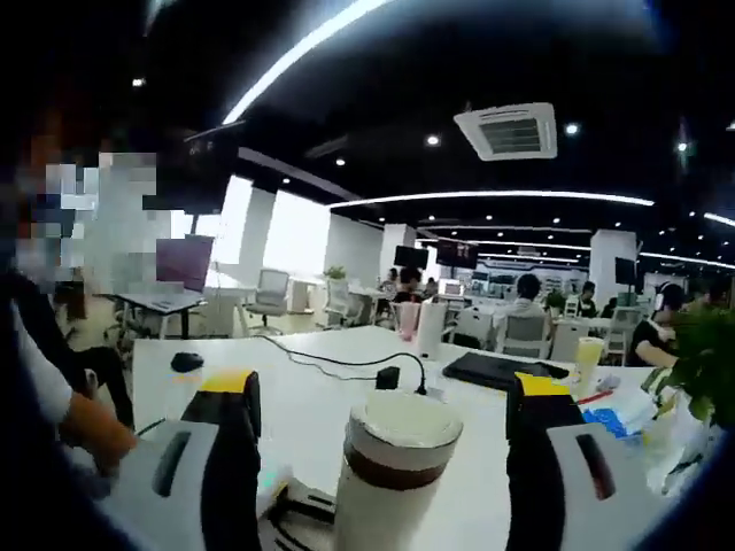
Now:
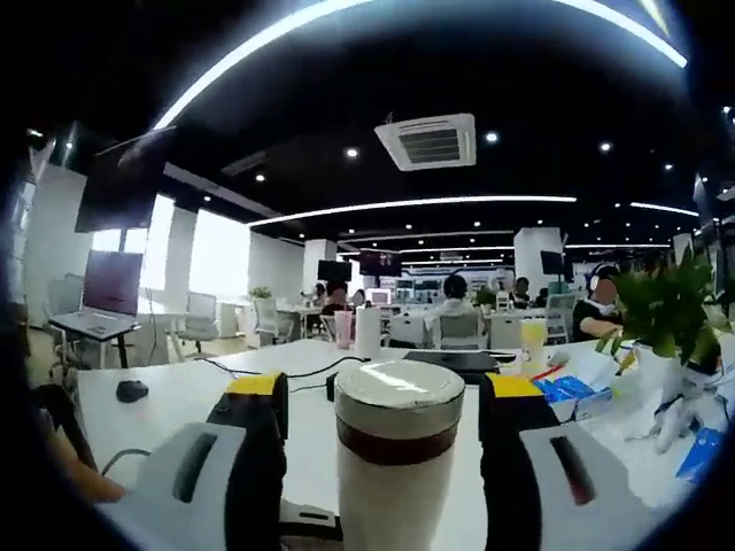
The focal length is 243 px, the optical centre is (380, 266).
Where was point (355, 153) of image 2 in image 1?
[435, 140]
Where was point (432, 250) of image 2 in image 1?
[510, 244]
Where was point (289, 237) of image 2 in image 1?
[370, 220]
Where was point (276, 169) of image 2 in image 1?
[356, 153]
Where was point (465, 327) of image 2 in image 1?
[530, 330]
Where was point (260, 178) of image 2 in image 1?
[340, 162]
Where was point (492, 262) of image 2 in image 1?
[568, 262]
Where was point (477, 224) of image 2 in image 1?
[556, 220]
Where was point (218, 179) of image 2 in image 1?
[298, 163]
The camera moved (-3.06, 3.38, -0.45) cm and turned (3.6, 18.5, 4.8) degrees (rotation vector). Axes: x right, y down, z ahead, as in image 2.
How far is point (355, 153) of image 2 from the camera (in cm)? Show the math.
In image 1: (435, 140)
Lens distortion: too large to triangulate
Depth ≈ 298.1 cm
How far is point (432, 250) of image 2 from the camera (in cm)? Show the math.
In image 1: (510, 244)
Lens distortion: too large to triangulate
Depth ≈ 571.5 cm
